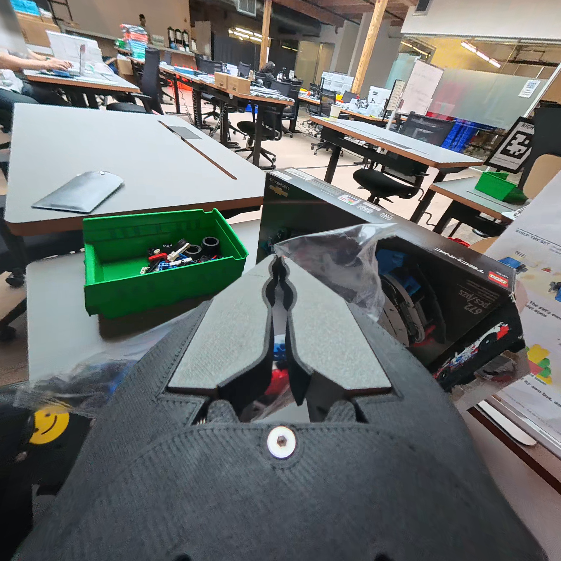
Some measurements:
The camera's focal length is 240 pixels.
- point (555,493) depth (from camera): 35 centimeters
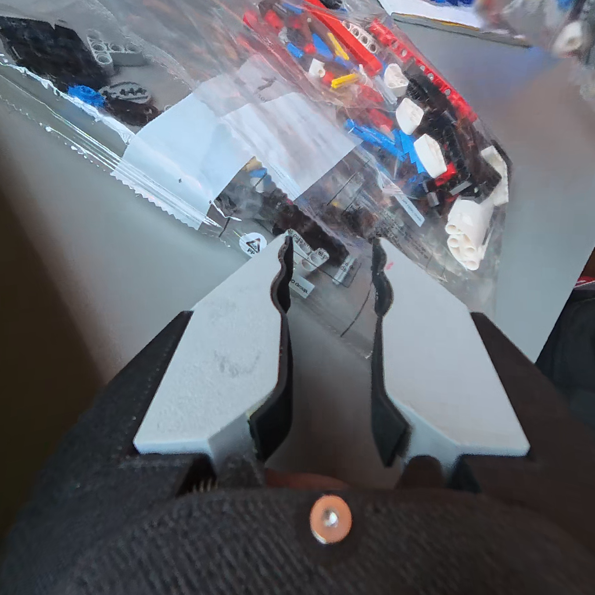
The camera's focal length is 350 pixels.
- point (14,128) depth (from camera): 16 centimeters
